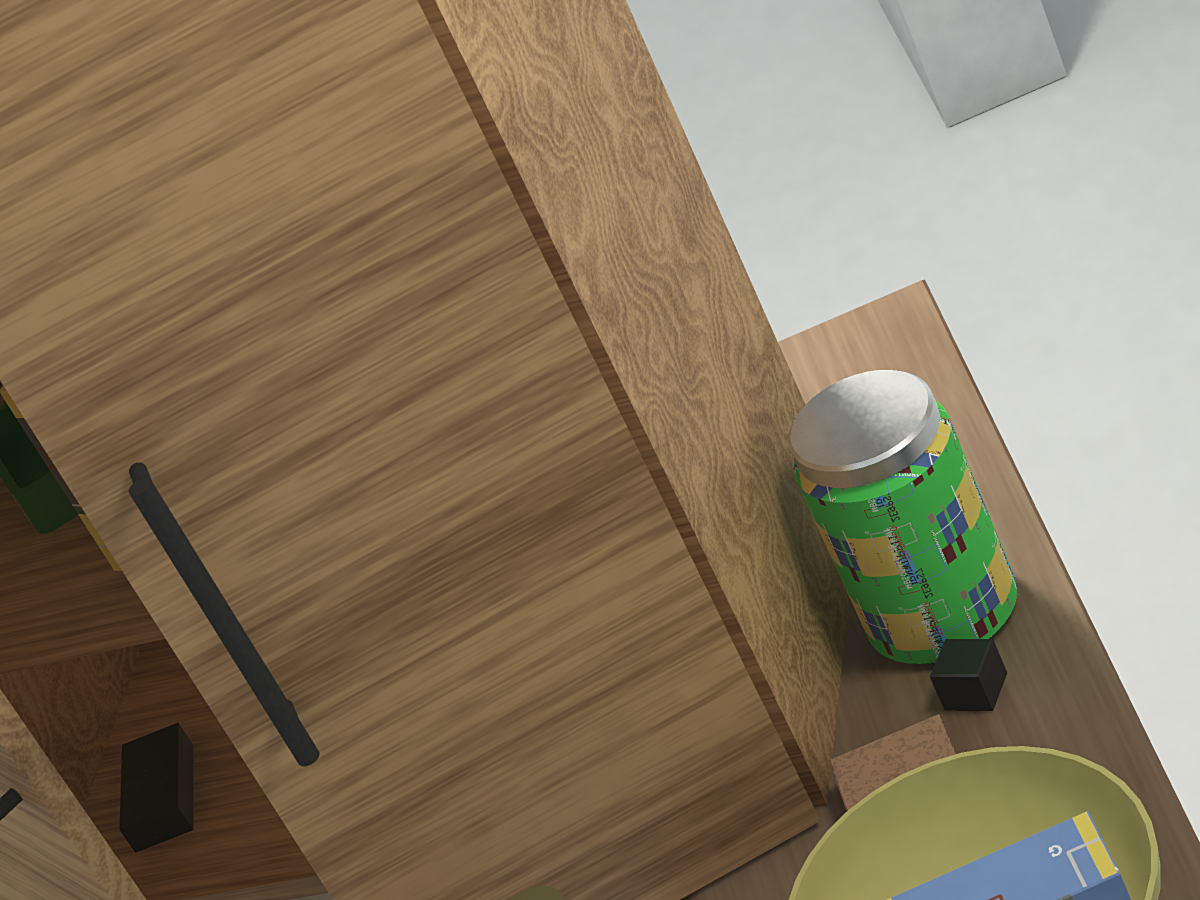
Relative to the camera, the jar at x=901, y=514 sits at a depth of 1.50 metres.
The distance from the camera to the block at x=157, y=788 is 1.69 metres.
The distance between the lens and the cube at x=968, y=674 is 1.52 metres.
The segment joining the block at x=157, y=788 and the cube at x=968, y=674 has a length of 0.48 metres.
